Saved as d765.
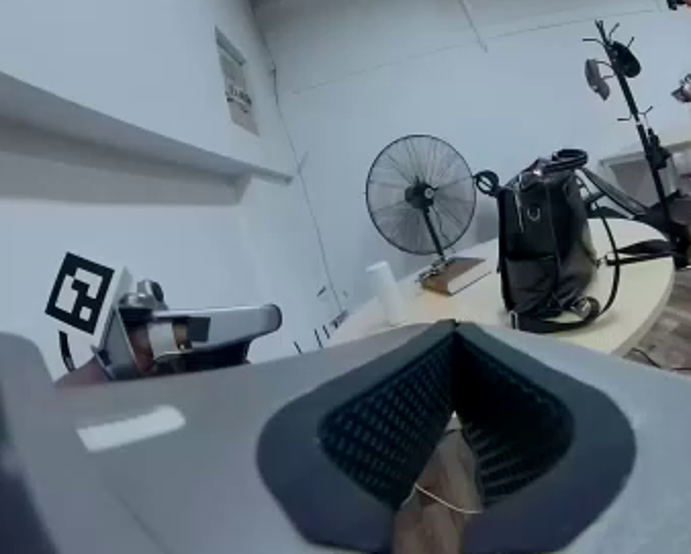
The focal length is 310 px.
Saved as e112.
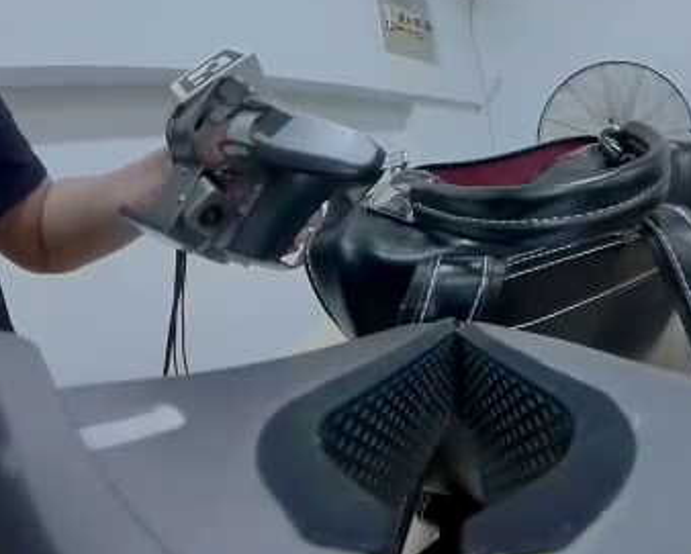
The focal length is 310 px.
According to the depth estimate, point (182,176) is 0.20 m from the camera.
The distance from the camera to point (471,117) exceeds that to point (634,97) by 0.81 m.
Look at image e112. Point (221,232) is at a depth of 0.23 m.
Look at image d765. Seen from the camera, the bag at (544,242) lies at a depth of 0.47 m.
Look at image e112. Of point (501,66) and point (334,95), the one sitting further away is point (501,66).
